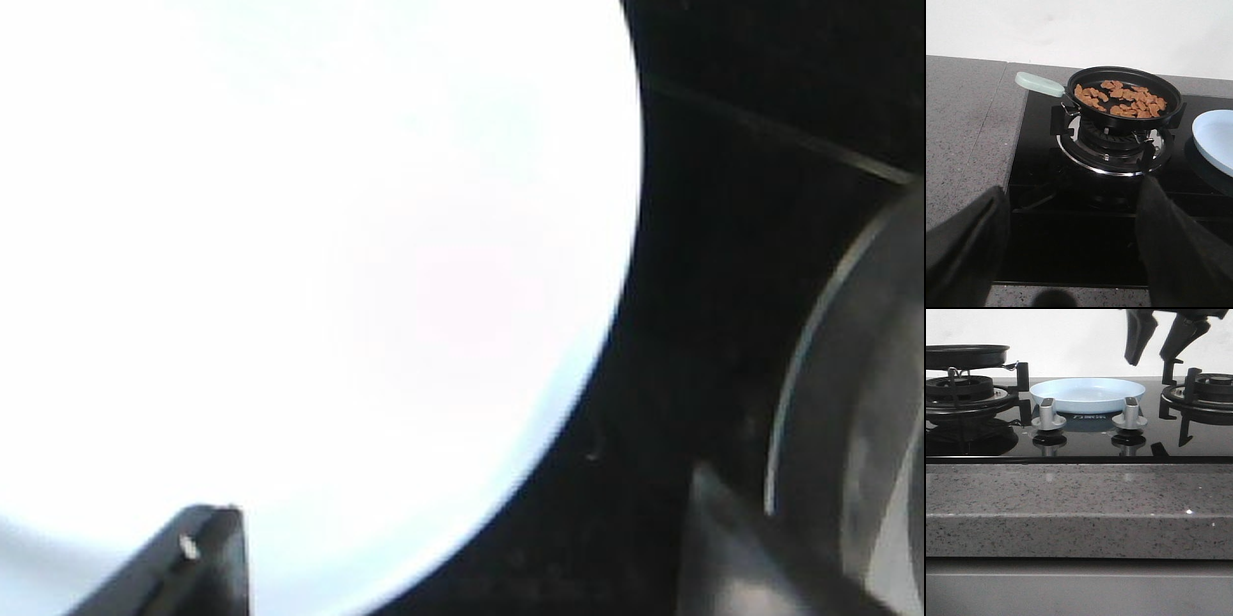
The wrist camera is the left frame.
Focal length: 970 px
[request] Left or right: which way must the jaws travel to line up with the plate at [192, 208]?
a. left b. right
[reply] a.
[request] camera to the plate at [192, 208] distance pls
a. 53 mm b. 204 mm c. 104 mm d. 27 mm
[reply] b.
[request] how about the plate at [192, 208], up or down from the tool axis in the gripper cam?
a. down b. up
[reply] b.
